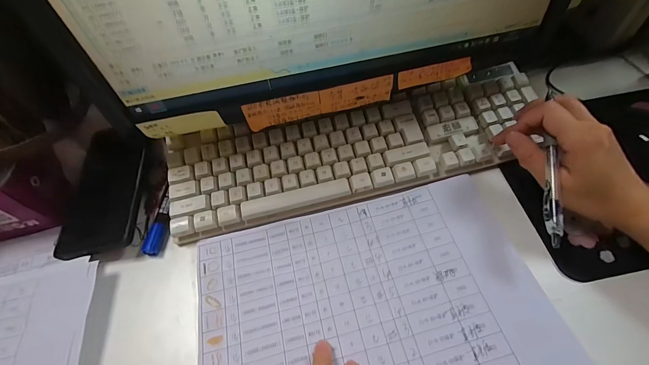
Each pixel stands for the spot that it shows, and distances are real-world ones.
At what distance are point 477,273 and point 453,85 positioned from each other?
21.7cm

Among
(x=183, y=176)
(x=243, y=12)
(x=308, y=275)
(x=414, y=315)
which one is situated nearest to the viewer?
(x=243, y=12)

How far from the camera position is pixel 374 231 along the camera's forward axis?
1.032 feet

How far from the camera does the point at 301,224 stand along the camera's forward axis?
32.4 centimetres

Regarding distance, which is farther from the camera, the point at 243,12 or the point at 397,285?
the point at 397,285

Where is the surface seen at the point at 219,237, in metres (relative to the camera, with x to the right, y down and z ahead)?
(-0.108, 0.057, 0.325)

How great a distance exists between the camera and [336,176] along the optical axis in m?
0.331

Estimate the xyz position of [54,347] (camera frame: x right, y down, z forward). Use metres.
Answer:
(-0.225, 0.137, 0.270)

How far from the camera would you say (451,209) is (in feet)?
1.035

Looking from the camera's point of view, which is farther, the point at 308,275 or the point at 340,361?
the point at 308,275

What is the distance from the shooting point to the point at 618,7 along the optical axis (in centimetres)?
38.3

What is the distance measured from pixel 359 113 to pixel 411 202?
11.7 cm

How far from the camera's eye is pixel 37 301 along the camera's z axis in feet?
0.968

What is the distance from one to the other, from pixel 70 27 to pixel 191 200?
0.171 metres

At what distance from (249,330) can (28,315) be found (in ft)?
0.658

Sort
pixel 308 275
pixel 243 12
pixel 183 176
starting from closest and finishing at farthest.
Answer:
pixel 243 12 < pixel 308 275 < pixel 183 176

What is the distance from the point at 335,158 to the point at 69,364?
29.0 centimetres

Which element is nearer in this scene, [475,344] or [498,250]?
[475,344]

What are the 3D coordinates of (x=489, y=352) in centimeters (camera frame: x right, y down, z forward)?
(13.2, 13.6, 24.4)

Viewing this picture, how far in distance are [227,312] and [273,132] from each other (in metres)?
0.189

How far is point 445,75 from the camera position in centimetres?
31.2

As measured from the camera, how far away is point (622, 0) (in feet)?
1.228

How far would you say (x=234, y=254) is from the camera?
31.5 cm
